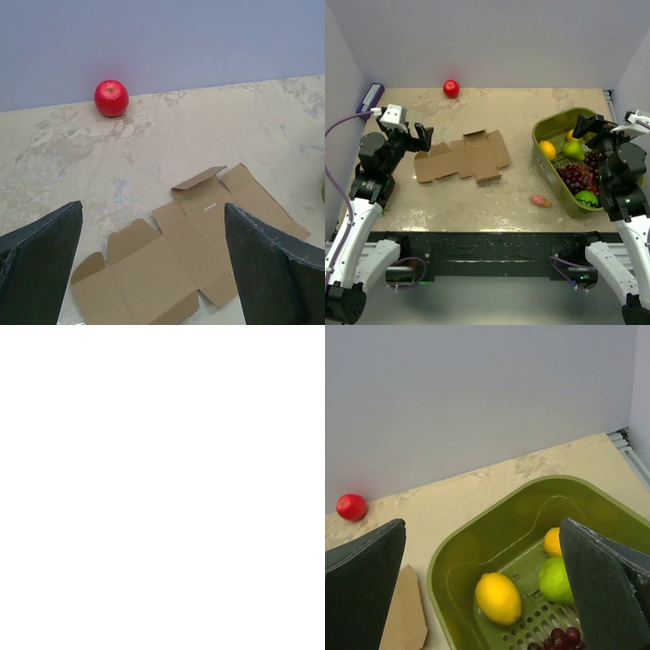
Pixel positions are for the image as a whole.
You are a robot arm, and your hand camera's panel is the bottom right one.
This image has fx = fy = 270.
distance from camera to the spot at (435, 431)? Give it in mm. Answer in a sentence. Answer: It's about 659 mm away.
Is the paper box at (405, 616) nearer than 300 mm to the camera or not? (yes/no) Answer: no
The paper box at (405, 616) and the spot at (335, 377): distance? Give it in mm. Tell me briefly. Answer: Around 511 mm.
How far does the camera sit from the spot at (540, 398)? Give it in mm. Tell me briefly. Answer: Roughly 624 mm from the viewpoint.
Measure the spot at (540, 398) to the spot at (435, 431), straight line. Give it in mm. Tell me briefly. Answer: Close to 261 mm.
